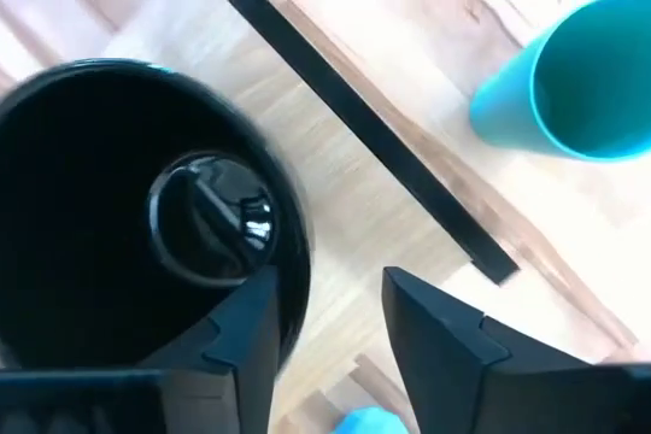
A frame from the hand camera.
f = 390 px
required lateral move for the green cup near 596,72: right
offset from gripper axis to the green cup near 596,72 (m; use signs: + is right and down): [0.169, -0.055]
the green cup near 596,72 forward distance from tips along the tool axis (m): 0.161
